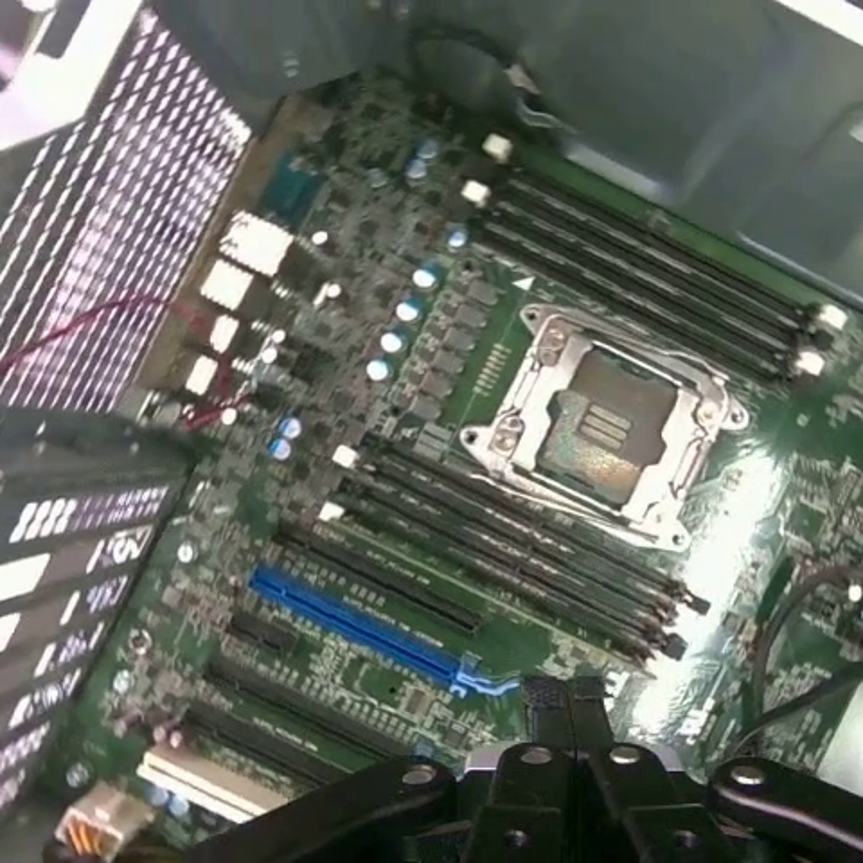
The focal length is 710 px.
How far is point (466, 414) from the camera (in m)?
0.291
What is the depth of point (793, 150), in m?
0.214
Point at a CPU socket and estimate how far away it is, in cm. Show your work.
Location: (601, 432)
Edge pixels: (511, 385), (702, 468)
Size in pixels = sqrt((702 - 511)^2 + (468 - 385)^2) = 208 px
True size: about 8.5 cm
Depth = focal length * true size / size in pixels = 710 * 8.5 / 208 = 29.0 cm
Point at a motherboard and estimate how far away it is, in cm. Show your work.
Location: (529, 430)
Edge pixels: (180, 412), (746, 666)
Size in pixels = sqrt((746 - 180)^2 + (666 - 412)^2) = 620 px
True size: about 25.0 cm
Depth = focal length * true size / size in pixels = 710 * 25.0 / 620 = 28.6 cm
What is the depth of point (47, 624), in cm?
23.6
